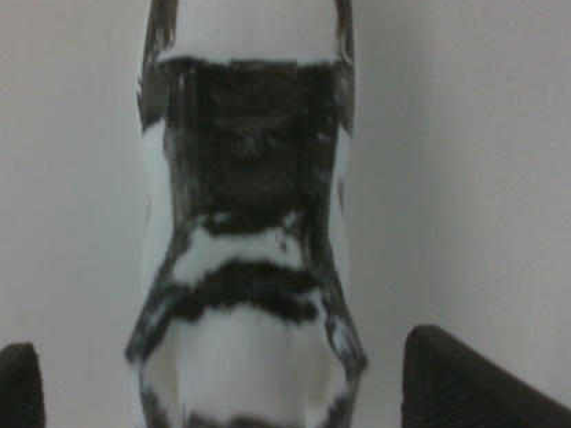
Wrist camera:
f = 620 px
Please say distance from gripper finger tip until the shoe at (x=246, y=208).
3.5 cm

